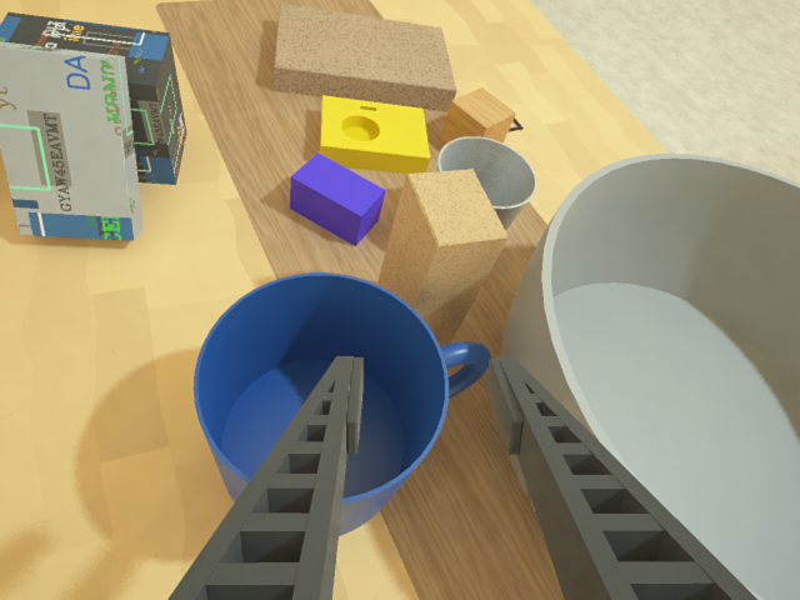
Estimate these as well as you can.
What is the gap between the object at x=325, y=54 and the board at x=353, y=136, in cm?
roughly 2.3 cm
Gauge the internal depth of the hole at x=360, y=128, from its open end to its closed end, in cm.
roughly 1.0 cm
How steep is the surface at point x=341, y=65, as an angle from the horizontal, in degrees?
roughly 0 degrees
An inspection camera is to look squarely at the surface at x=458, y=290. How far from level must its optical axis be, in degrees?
roughly 0 degrees
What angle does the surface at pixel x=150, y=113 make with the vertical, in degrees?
roughly 0 degrees
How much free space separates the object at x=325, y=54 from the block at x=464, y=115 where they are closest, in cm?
roughly 2.1 cm
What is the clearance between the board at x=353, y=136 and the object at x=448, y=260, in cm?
roughly 10.6 cm
